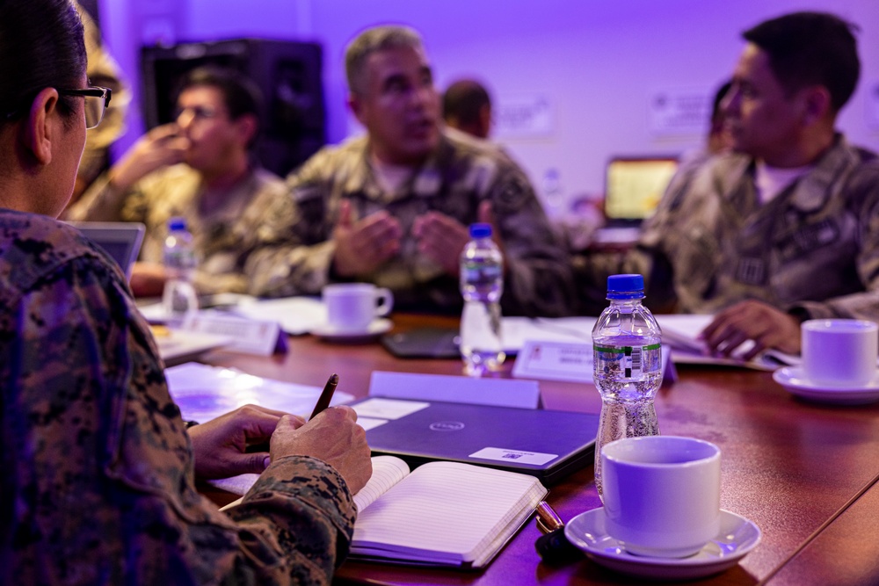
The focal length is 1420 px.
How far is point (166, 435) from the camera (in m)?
1.033
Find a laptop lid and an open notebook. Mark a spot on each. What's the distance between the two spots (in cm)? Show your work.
Laptop lid: pixel (481, 436), depth ≈ 137.4 cm
Open notebook: pixel (439, 511), depth ≈ 120.1 cm
Offset in the image plane ≈ 6.1 cm
Depth offset = 137.4 - 120.1 = 17.3 cm
Total distance = sqrt(offset in the image plane^2 + depth offset^2) = sqrt(6.1^2 + 17.3^2) = 18.3 cm
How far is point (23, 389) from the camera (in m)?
0.994
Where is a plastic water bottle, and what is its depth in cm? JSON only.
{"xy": [626, 365], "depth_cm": 128.0}
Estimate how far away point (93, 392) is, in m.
1.007
